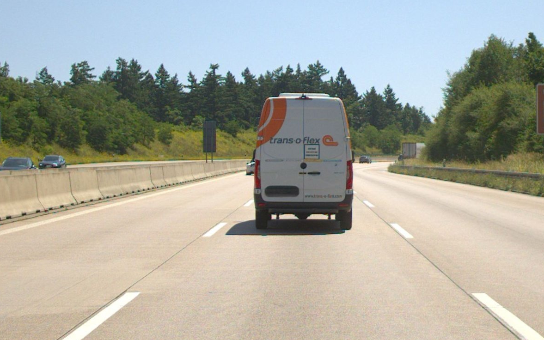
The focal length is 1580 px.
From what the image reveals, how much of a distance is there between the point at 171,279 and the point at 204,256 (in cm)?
392

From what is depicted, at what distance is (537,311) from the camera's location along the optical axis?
48.8 feet

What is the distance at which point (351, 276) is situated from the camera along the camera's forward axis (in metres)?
19.0

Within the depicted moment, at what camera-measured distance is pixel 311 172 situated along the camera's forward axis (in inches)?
1154

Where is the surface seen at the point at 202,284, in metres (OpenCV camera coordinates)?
(-0.78, 1.28, 17.86)

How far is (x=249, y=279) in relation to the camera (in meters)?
18.7

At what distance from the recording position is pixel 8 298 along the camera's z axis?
16148 mm

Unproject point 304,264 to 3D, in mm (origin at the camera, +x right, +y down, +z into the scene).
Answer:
(426, 1238, 20892)

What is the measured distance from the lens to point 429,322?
14079mm

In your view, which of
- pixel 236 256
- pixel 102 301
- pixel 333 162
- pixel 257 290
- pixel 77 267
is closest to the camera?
pixel 102 301

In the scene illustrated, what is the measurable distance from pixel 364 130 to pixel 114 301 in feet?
46.9

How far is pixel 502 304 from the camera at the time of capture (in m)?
15.7

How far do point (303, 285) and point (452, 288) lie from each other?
5.57ft

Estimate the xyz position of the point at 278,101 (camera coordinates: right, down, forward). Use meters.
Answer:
(0.13, -1.27, 29.44)

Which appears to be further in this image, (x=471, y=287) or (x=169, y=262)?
(x=169, y=262)

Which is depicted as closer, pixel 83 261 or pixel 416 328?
pixel 416 328

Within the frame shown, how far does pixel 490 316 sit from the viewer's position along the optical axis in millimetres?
14403

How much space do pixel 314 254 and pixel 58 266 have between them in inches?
169

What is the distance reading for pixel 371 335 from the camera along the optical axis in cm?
1293

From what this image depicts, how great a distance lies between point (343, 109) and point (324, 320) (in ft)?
51.3

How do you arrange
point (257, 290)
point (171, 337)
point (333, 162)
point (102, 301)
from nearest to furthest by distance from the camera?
1. point (171, 337)
2. point (102, 301)
3. point (257, 290)
4. point (333, 162)

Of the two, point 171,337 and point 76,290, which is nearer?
point 171,337

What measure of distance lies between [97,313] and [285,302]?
2099 mm
